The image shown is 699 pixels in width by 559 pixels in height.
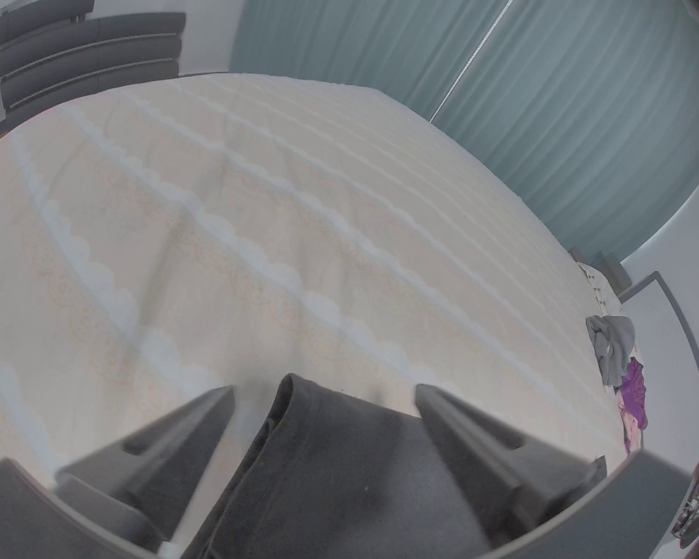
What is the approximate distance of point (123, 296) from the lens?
0.276 feet

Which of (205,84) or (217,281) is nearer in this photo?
(217,281)

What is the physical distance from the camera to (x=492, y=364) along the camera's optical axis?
187 millimetres

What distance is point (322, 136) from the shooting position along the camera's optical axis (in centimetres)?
28.6

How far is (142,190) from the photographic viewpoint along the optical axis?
119 mm

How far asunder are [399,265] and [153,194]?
7.93 inches

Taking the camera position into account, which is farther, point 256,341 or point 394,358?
point 394,358

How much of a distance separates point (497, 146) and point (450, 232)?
133.4 cm

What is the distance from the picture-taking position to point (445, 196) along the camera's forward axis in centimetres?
35.4

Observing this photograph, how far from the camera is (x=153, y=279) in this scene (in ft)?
0.32

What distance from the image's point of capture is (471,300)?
0.732 feet

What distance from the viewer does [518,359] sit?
211 mm

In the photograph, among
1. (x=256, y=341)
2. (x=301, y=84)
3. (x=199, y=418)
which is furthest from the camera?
(x=301, y=84)

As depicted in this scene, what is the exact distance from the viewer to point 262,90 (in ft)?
1.05

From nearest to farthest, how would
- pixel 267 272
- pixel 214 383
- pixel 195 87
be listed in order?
pixel 214 383 < pixel 267 272 < pixel 195 87

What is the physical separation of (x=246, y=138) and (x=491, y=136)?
1.47 meters

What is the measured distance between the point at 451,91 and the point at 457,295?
4.682 feet

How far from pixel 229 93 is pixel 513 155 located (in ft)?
4.94

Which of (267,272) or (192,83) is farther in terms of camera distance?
(192,83)

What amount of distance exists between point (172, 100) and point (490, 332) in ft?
1.54

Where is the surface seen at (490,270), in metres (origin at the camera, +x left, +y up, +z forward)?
(-0.191, 0.013, 0.287)

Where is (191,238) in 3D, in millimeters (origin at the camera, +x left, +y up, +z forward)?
(97, 26, 121)

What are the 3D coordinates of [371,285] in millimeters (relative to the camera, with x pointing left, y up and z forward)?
(-16, -4, 169)
